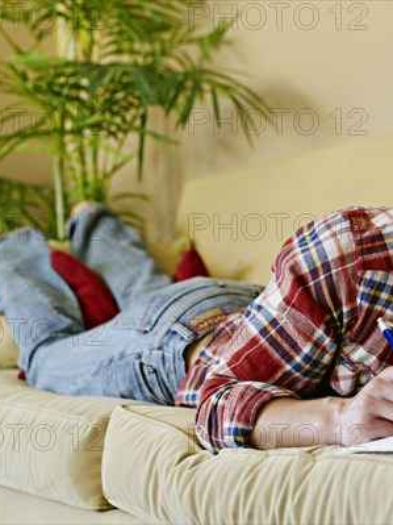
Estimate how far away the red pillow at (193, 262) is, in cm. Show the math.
Opposite edges: (191, 244), (191, 278)
Physical size ≈ 7.4 cm
Apparent size = 278 - 244 = 34 px
Focal length ≈ 900 px
Depth = focal length * physical size / apparent size = 900 * 7.4 / 34 = 195.9 cm
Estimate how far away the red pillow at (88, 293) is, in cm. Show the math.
Opposite edges: (54, 248), (97, 326)
Physical size ≈ 18.5 cm
Apparent size = sqrt((97 - 54)^2 + (326 - 248)^2) = 89 px
Depth = focal length * physical size / apparent size = 900 * 18.5 / 89 = 187.1 cm
